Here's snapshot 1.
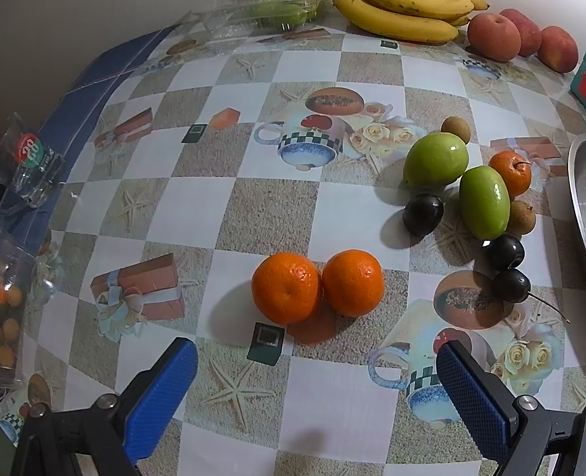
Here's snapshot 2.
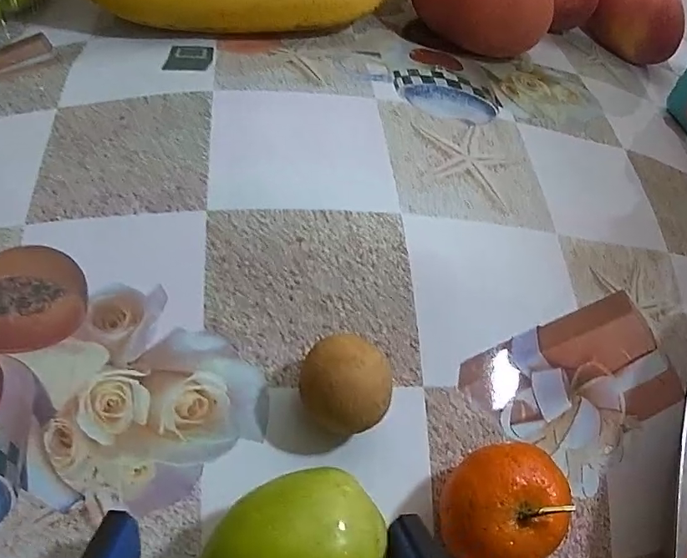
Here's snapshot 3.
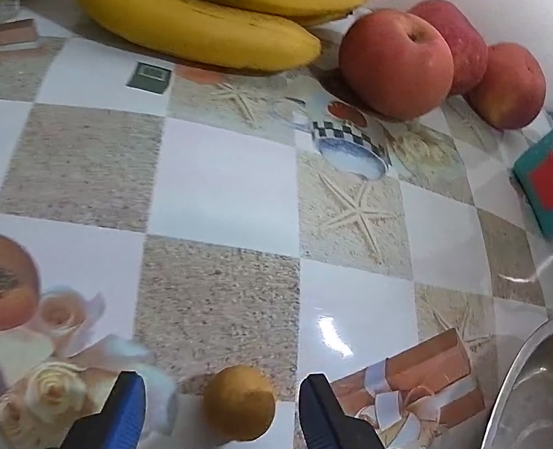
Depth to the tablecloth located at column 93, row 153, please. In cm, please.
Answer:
Its depth is about 16.6 cm.
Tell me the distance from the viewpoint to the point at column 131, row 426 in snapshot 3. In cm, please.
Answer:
Roughly 9.5 cm.
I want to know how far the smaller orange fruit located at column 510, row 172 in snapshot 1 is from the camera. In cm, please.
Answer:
It's 16.2 cm away.
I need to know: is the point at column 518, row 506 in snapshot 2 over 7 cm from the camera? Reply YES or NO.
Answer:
YES.
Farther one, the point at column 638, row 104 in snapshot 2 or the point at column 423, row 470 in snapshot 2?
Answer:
The point at column 638, row 104 in snapshot 2 is deeper.
